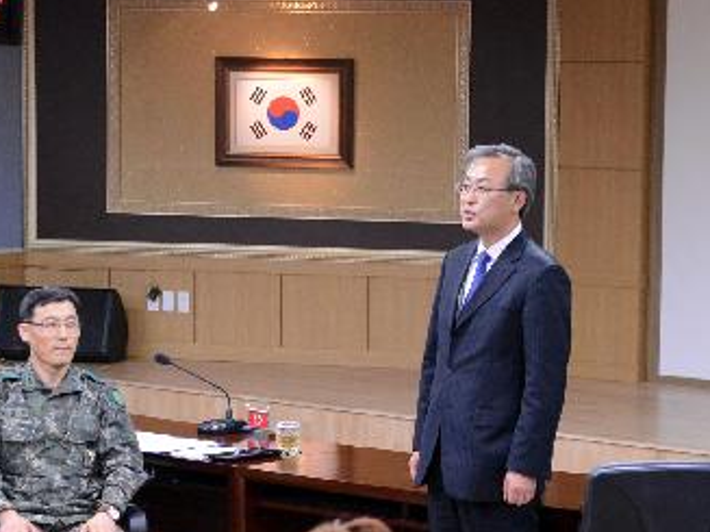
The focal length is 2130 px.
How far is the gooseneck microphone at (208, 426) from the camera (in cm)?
720.3
